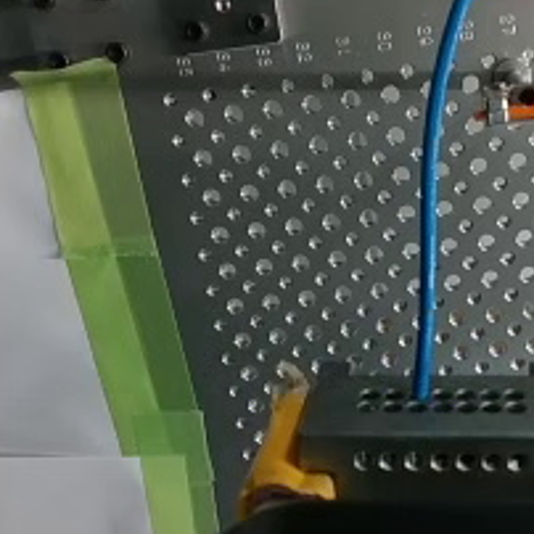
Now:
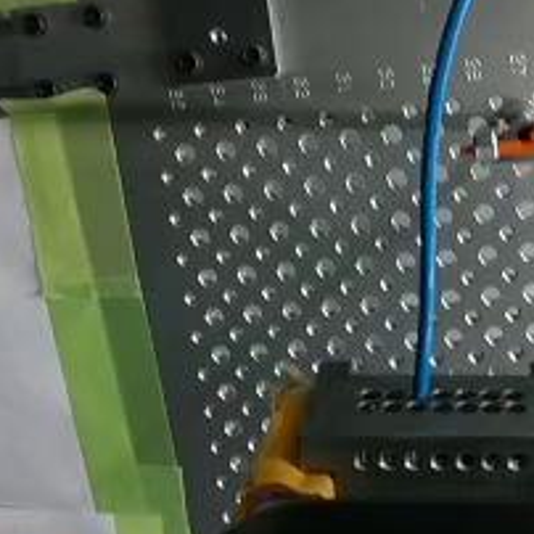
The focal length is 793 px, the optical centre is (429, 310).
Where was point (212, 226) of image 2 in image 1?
[223, 186]
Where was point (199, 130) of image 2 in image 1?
[207, 95]
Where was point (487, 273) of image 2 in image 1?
[483, 223]
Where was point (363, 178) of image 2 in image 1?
[365, 136]
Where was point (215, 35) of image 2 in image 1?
[220, 4]
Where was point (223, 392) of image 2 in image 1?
[239, 341]
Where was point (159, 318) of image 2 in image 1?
[175, 273]
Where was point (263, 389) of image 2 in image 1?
[276, 337]
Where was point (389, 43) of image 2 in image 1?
[386, 7]
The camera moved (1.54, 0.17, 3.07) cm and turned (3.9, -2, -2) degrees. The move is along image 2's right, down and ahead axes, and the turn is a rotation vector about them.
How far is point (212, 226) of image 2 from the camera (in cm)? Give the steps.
In image 1: (223, 186)
Lens distortion: small
Without the rotation = (223, 186) rotated by (-3.9, 2, 2) degrees = (257, 235)
Shift in x = 257 - 212 = 45 px
Pixels from centre = 257 - 429 = -172 px
Depth = (focal length × move right - pixels from centre × move ahead) / shift = (793 × 1.54 - (-172) × 3.07) / 45 = (1221.22 - (-528.04)) / 45 = 1749.26 / 45 = 38.9 cm
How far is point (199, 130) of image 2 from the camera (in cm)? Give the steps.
In image 1: (207, 95)
Lens distortion: small
Without the rotation = (207, 95) rotated by (-3.9, 2, 2) degrees = (246, 147)
Shift in x = 246 - 199 = 47 px
Pixels from centre = 246 - 429 = -183 px
Depth = (focal length × move right - pixels from centre × move ahead) / shift = (793 × 1.54 - (-183) × 3.07) / 47 = (1221.22 - (-561.81)) / 47 = 1783.03 / 47 = 37.9 cm
